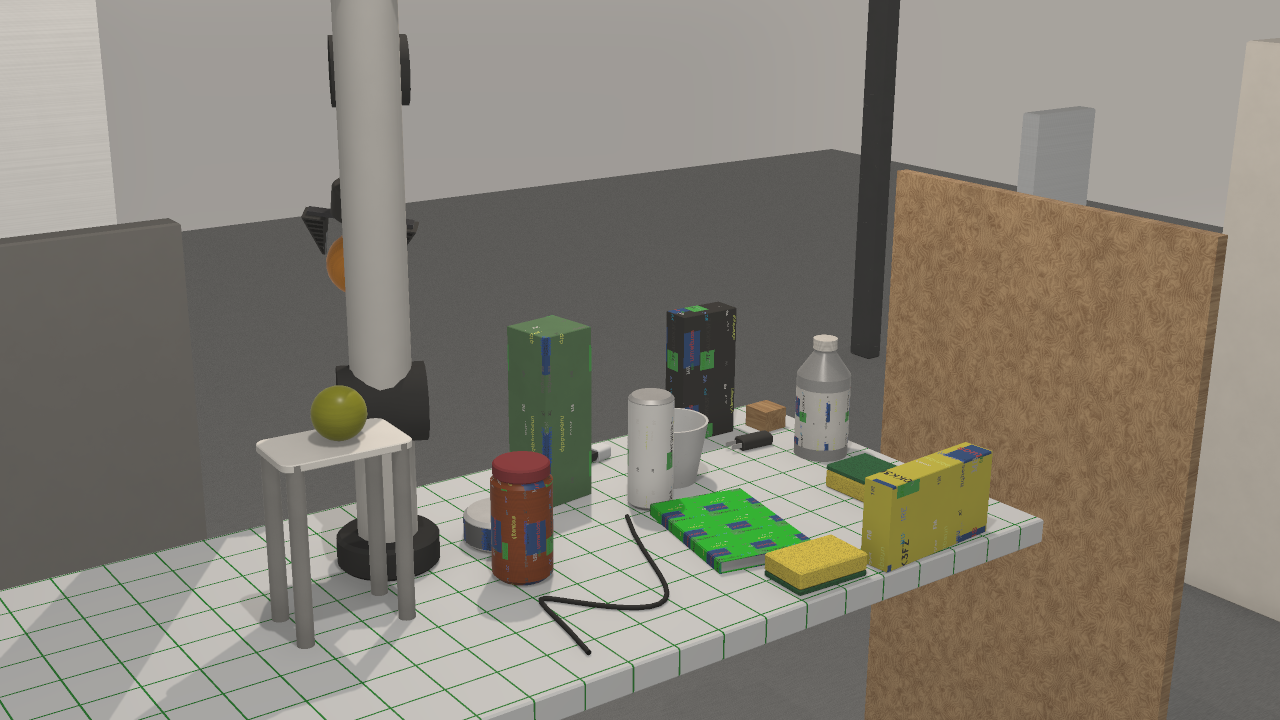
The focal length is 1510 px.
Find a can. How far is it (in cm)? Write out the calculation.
Position in the image: (650, 447)
Endpoints: (650, 504), (651, 388)
Size in the image = √((651 − 650)² + (504 − 388)²) = 116 px
Real size ≈ 13.4 cm
Distance from the camera = focal length × real size / size in the image = 1510 × 13.4 / 116 = 174.4 cm
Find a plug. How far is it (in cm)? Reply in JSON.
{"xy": [751, 441], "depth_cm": 192.9}
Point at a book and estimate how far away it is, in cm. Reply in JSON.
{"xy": [726, 528], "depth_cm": 166.4}
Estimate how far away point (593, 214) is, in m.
6.37
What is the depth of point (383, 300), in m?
1.49
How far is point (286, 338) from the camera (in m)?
4.60
